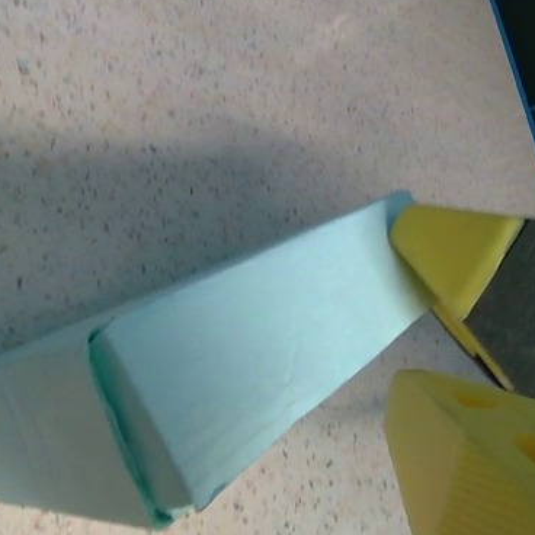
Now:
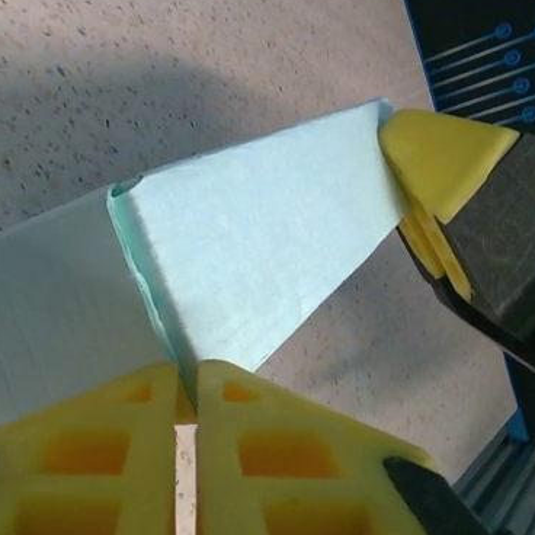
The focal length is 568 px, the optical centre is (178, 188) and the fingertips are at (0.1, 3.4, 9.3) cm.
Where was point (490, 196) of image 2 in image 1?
[506, 286]
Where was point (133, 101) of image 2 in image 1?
[214, 170]
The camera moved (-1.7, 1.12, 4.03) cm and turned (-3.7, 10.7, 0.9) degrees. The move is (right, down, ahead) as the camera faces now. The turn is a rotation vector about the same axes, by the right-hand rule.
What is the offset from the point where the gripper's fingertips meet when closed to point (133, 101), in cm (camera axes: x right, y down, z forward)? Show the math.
Match in image 1: (214, 170)
Lens distortion: small
Without the rotation = (214, 170) rotated by (3.7, -10.7, -0.9) degrees = (107, 133)
Parallax in y = 133 - 101 = 32 px
Pixels from centre = 133 - 188 = -55 px
Depth = (focal length * move down - pixels from centre * move ahead) / parallax = (568 * 1.12 - (-55) * 4.03) / 32 = (636.16 - (-221.65)) / 32 = 857.81 / 32 = 26.8 cm
Right of the camera = (x - centre x) * depth / focal length = (133 - 178) * 26.8 / 568 = -2.1 cm
Down from the camera = (y - centre y) * depth / focal length = (101 - 188) * 26.8 / 568 = -4.1 cm
Offset = (right, down, depth) - fingertips = (-2.1, -4.1, 26.8) - (0.1, 3.4, 9.3) = (-2.2, -7.5, 17.5) cm
Between the fingers? no
